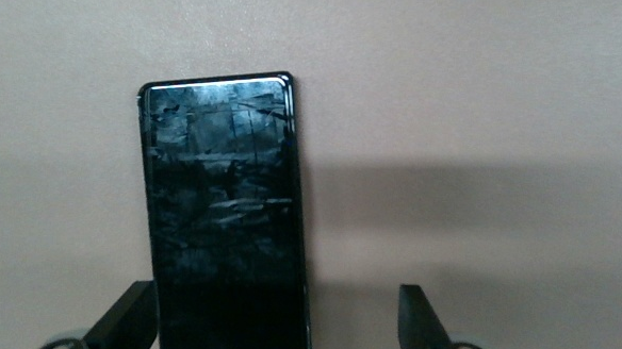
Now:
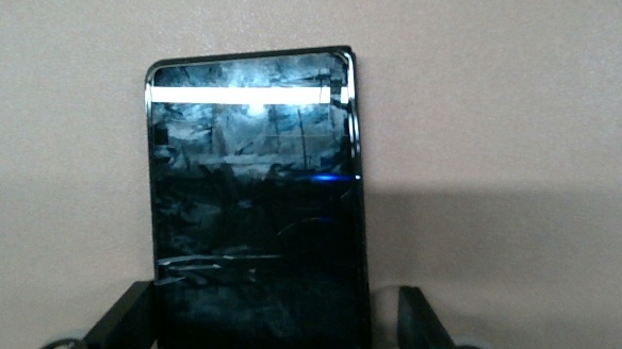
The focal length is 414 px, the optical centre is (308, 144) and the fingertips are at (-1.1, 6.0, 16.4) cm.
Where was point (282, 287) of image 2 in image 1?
[241, 249]
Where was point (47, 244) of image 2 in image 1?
[51, 215]
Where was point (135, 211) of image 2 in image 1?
[132, 186]
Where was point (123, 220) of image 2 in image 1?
[120, 193]
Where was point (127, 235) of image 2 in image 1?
[124, 207]
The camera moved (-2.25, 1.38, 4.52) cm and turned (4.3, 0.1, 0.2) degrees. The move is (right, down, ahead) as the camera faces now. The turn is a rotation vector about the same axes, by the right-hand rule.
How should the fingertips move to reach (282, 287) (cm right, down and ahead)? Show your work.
In image 1: (241, 249)
Lens distortion: small
Without the rotation = (241, 249) rotated by (-4.3, -0.1, -0.2) degrees = (239, 283)
Parallax in x = 239 − 282 = -43 px
Pixels from centre = 239 − 308 = -69 px
Depth = (focal length × move right − pixels from centre × move ahead) / parallax = (414 × (-2.25) − (-69) × 4.52) / (-43) = (-931.5 − (-311.88)) / (-43) = -619.62 / (-43) = 14.4 cm
Right of the camera = (x − centre x) × depth / focal length = (282 − 308) × 14.4 / 414 = -0.9 cm
Down from the camera = (y − centre y) × depth / focal length = (287 − 144) × 14.4 / 414 = 5.0 cm
From the fingertips = (right, down, depth) − fingertips = (-0.9, 5.0, 14.4) − (-1.1, 6.0, 16.4) = (0.2, -1.0, -2.0) cm
Between the fingers? maybe
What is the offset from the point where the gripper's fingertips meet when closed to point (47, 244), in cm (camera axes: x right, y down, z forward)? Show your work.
In image 1: (51, 215)
Lens distortion: small, but the parallax is too slight for a reliable depth
Depth ≈ 15.1 cm
Right of the camera ≈ -9.7 cm
Down from the camera ≈ 3.7 cm
From the fingertips = (right, down, depth) − fingertips = (-9.7, 3.7, 15.1) − (-1.1, 6.0, 16.4) = (-8.6, -2.3, -1.3) cm
Between the fingers? no
